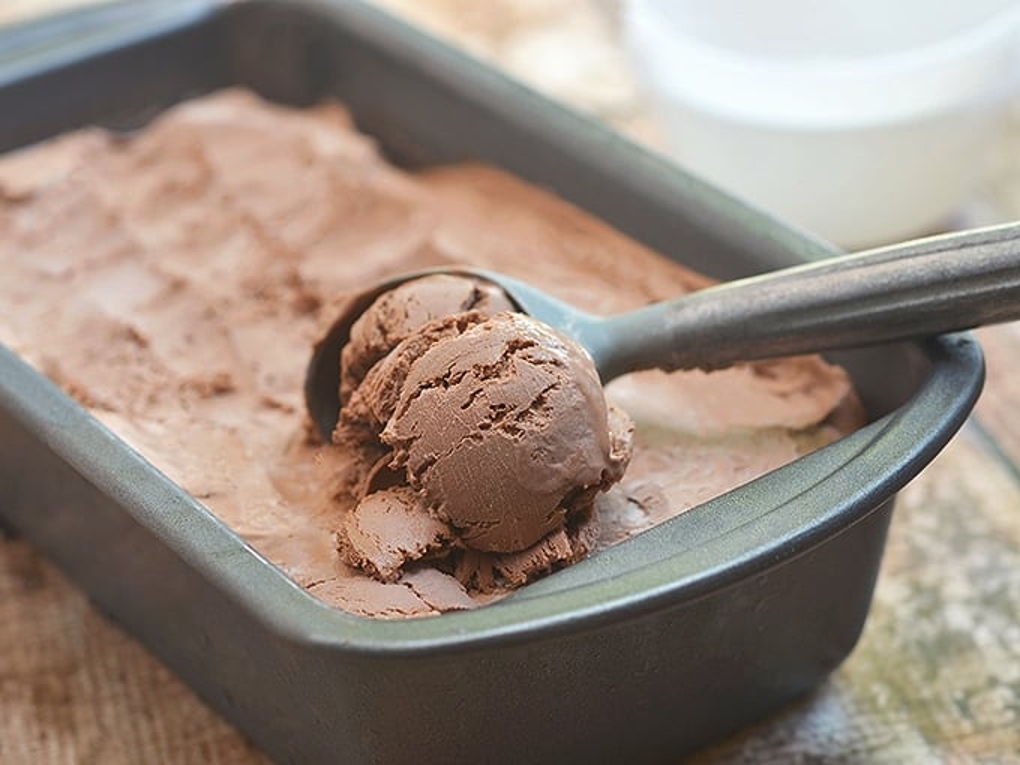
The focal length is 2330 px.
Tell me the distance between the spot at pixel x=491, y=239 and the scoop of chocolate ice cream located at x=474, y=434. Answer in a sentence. They're about 0.128 meters apart.
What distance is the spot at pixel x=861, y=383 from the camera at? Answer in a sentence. The camera is 0.504 meters from the spot at pixel x=861, y=383.
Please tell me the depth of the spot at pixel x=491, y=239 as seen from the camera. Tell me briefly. Depth: 0.568 meters.
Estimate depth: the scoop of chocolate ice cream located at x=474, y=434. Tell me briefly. About 0.447 meters from the camera.
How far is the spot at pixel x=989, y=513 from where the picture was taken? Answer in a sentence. It's 0.553 meters away.
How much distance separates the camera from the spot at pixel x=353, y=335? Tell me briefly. Around 0.490 meters.
